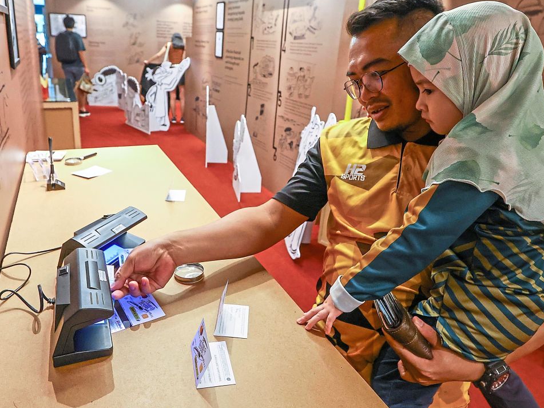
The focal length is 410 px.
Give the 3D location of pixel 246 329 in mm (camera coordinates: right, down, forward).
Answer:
(-65, 319, 1035)

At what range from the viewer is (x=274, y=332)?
1042 mm

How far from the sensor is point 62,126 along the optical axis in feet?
14.1

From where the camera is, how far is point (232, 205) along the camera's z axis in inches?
160

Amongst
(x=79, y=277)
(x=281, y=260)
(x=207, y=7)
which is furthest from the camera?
(x=207, y=7)

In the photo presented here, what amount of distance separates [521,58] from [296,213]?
0.75m

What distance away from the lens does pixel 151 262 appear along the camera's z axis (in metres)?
1.14

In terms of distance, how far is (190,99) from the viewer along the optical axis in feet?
22.9

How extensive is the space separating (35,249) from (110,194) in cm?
50

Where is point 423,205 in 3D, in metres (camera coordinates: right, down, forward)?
(0.37, 0.00, 1.02)

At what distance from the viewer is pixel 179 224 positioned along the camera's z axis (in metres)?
1.55

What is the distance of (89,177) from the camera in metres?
1.98

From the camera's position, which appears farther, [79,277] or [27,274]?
[27,274]

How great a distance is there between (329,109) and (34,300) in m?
2.84

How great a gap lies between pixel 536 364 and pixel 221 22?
5.14 metres

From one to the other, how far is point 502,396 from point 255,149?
3.91 m

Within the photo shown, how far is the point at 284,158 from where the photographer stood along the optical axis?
4.19 metres

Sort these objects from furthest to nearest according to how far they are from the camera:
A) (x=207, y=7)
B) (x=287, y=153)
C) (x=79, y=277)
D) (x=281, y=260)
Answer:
(x=207, y=7) > (x=287, y=153) > (x=281, y=260) > (x=79, y=277)

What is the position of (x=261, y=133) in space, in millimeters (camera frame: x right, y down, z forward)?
(-130, -808, 4662)

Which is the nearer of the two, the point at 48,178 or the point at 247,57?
the point at 48,178

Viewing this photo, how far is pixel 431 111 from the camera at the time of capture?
3.53 ft

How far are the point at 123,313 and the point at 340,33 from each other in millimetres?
2849

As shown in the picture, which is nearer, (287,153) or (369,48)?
(369,48)
